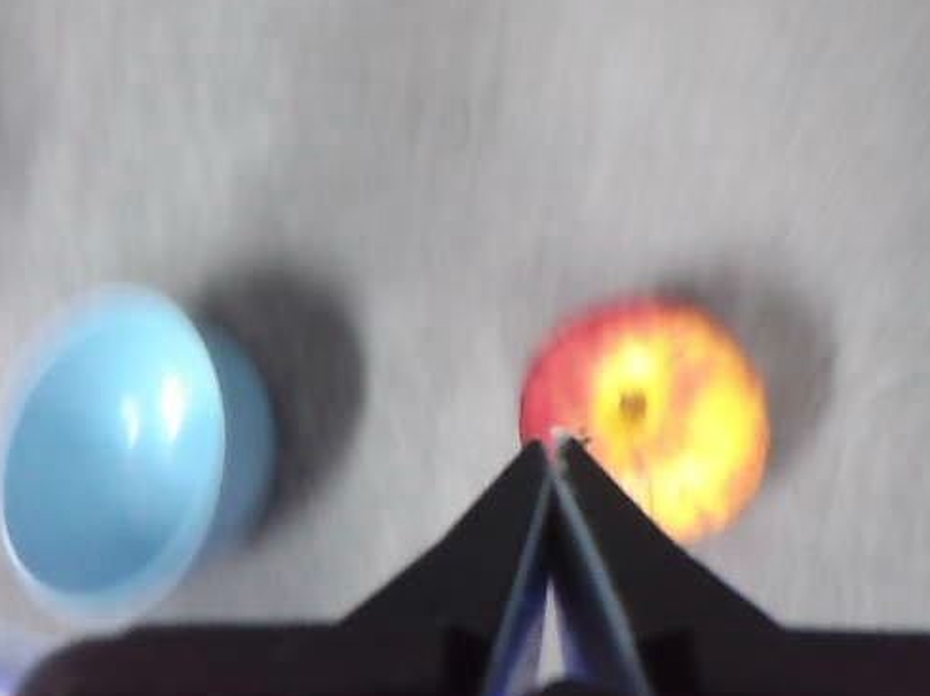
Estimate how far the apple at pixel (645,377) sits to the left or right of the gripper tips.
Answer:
1.0 inches to the right
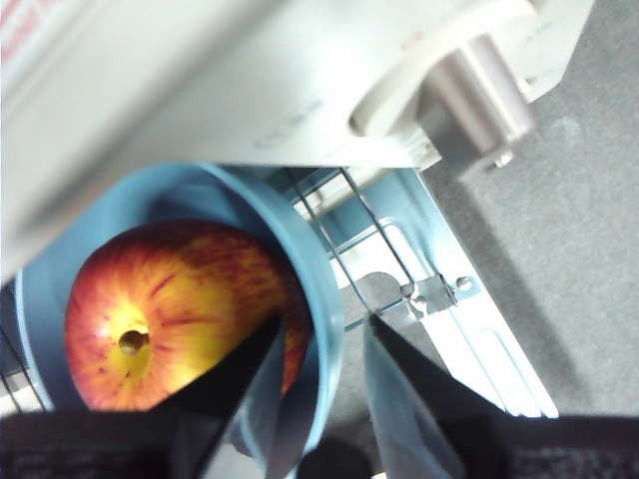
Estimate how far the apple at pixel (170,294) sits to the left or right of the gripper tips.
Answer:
1.7 inches to the left
